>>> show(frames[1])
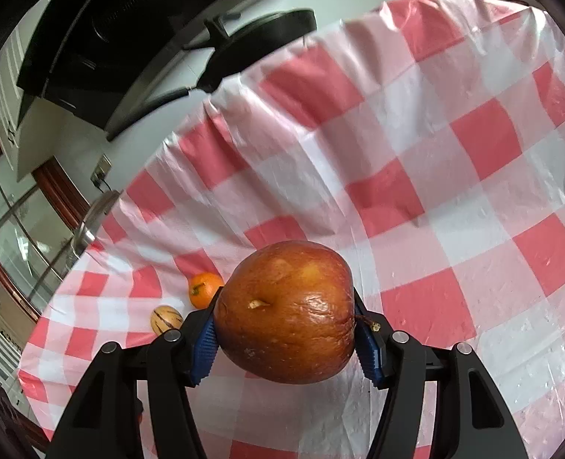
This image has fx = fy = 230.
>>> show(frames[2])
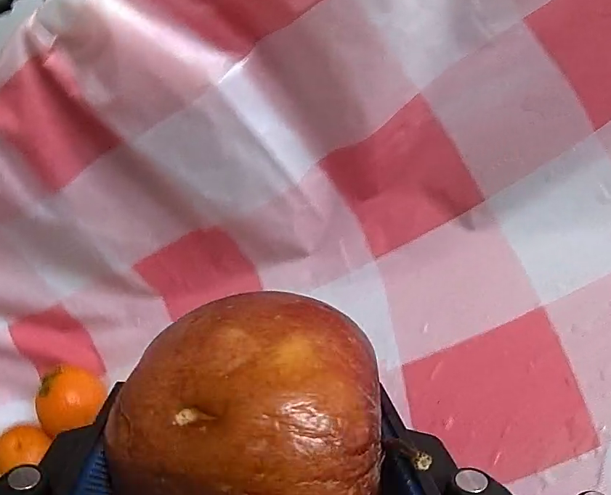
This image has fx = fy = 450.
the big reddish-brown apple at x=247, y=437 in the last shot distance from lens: 2.9 in
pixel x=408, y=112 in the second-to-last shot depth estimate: 5.3 in
